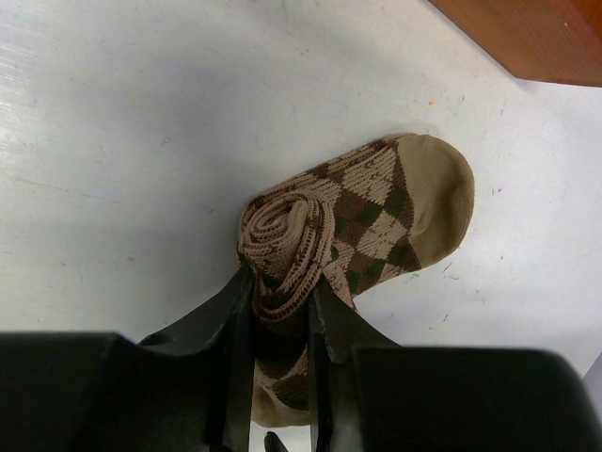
further back: pixel 472,109 or pixel 218,140	pixel 472,109
further back: pixel 367,58 or pixel 187,28	pixel 367,58
further back: pixel 129,143 or pixel 195,298	pixel 195,298
3D distance between pixel 129,143 and pixel 218,140 (mm)	31
distance camera to pixel 355,105 (mm)	161
